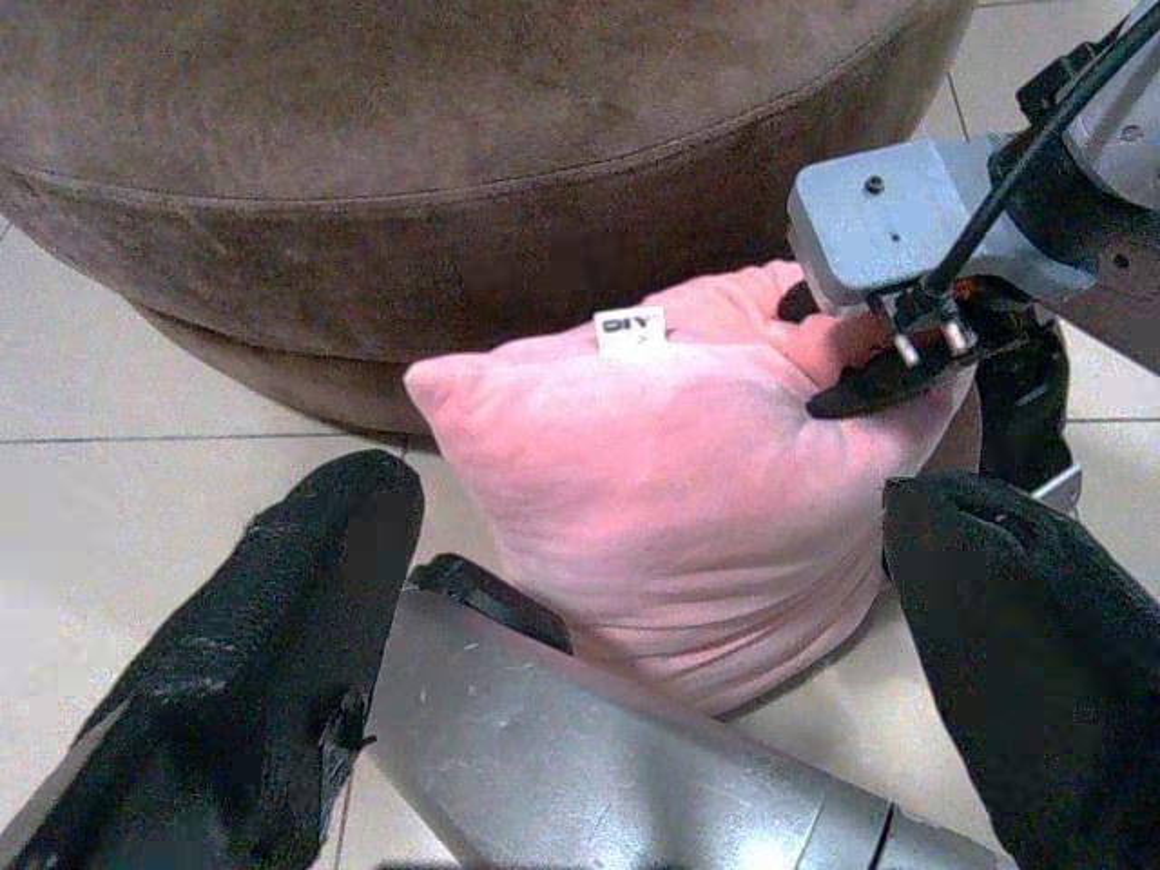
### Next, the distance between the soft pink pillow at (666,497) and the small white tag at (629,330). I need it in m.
Roughly 0.078 metres.

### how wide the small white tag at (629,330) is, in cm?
Roughly 2.1 centimetres.

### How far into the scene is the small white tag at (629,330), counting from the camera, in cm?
Roughly 32.8 centimetres.

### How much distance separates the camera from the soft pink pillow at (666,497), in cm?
Roughly 33.9 centimetres.

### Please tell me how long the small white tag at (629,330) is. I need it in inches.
Roughly 1.2 inches.

